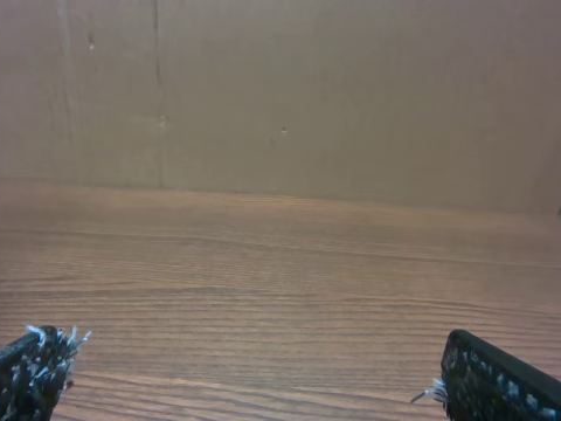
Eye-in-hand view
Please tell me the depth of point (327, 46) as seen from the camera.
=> Roughly 54.5 cm from the viewpoint.
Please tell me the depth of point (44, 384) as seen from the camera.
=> Roughly 8.2 cm from the viewpoint.
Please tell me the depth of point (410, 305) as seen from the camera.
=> Roughly 40.4 cm from the viewpoint.
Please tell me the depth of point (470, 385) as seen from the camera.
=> Roughly 8.7 cm from the viewpoint.
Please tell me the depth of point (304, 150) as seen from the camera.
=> Roughly 60.9 cm from the viewpoint.
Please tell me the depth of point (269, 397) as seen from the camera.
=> Roughly 29.0 cm from the viewpoint.
